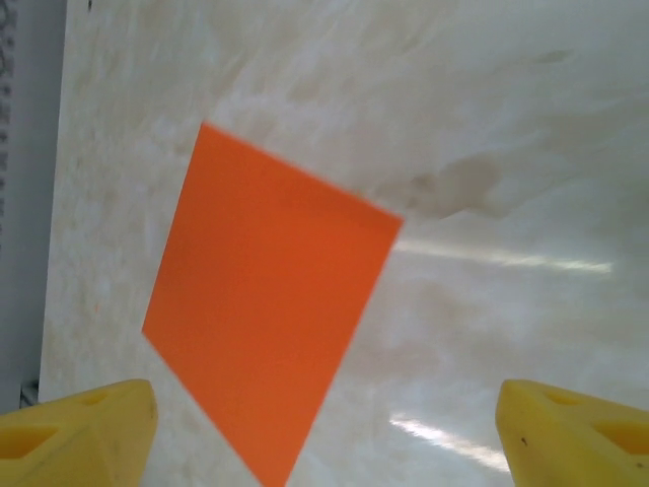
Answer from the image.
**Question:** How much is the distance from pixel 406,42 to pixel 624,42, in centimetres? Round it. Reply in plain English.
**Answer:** The real-world distance between pixel 406,42 and pixel 624,42 is approximately 9 cm.

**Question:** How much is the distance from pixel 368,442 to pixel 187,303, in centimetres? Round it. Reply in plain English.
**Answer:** The real-world distance between pixel 368,442 and pixel 187,303 is approximately 17 cm.

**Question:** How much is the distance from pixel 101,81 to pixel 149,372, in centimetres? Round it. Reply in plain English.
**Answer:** The real-world distance between pixel 101,81 and pixel 149,372 is approximately 30 cm.

